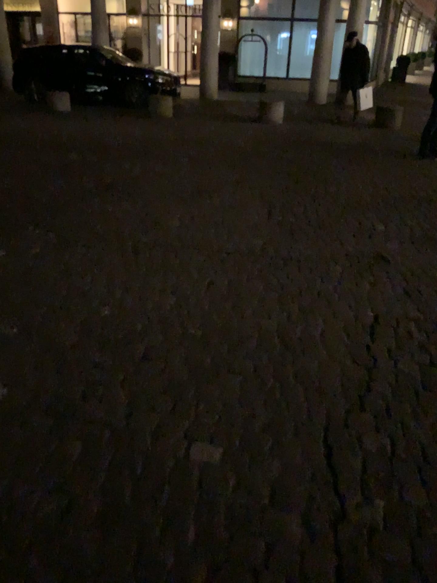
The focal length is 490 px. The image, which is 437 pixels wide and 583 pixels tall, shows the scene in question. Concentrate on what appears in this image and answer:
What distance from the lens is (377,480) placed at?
1.56 metres

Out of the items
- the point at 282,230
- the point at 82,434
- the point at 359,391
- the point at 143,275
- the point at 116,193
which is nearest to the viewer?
the point at 82,434

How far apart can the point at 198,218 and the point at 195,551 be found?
2.87 metres

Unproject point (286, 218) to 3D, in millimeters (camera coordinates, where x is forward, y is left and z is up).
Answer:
(3994, -566, 544)

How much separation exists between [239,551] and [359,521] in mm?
368

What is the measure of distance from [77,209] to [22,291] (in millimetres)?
1532

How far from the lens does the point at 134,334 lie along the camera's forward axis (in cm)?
228

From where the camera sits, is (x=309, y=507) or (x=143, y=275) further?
(x=143, y=275)

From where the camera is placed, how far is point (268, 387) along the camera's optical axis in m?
1.97

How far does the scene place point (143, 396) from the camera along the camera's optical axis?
1882 millimetres

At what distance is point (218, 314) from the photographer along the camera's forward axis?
8.20 feet

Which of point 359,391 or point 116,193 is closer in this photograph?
point 359,391

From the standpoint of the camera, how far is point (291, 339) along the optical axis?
2307 mm

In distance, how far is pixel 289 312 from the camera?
255 centimetres

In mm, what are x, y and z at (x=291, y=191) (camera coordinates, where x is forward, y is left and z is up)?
(4762, -720, 915)

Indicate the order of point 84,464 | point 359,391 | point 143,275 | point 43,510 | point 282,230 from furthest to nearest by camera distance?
point 282,230
point 143,275
point 359,391
point 84,464
point 43,510

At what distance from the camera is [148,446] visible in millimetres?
1646

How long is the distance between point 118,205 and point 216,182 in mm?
1202

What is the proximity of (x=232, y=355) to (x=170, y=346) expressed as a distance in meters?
0.28

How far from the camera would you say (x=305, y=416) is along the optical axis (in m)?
1.82

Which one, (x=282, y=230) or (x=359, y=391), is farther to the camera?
(x=282, y=230)

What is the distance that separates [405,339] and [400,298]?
0.48m

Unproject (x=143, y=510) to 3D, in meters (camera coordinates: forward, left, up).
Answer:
(1.42, 0.22, -0.65)
